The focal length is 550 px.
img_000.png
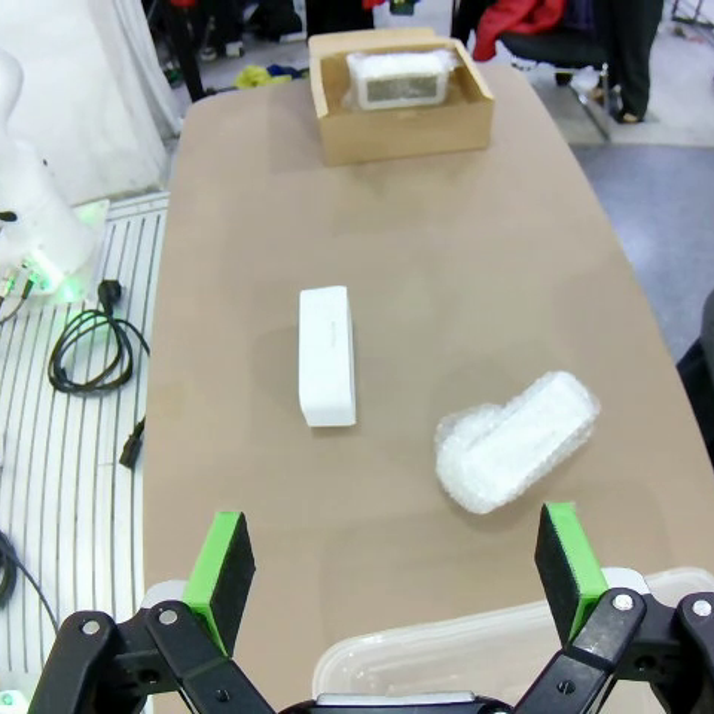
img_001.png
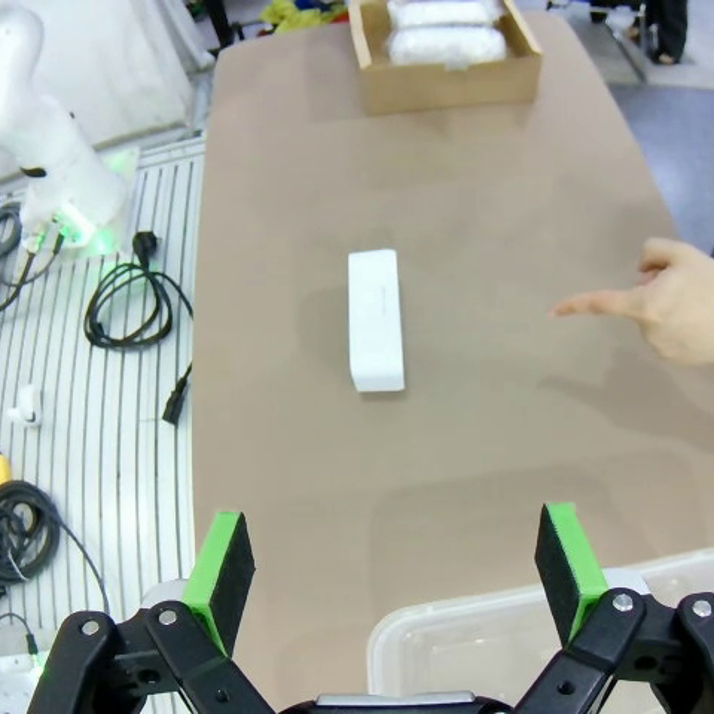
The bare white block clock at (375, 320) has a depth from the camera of 503 mm.
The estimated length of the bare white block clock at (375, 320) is 140 mm.
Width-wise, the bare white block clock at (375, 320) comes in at 48 mm.
